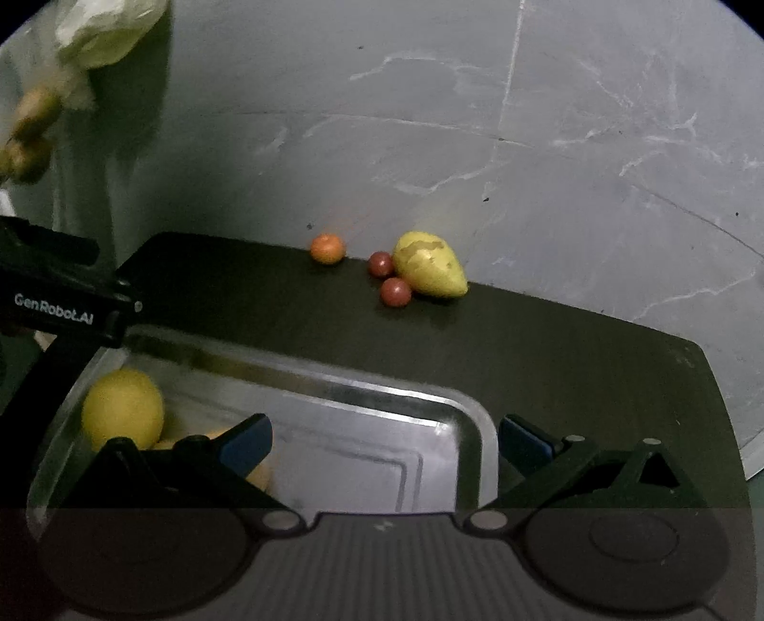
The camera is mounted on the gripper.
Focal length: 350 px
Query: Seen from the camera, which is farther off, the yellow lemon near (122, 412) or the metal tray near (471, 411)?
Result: The metal tray
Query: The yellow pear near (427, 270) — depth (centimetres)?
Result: 27.1 cm
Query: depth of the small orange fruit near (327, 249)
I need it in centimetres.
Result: 30.9 cm
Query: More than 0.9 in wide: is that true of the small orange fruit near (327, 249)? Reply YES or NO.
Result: YES
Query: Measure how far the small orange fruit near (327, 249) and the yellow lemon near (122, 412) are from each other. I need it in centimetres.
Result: 22.0 cm
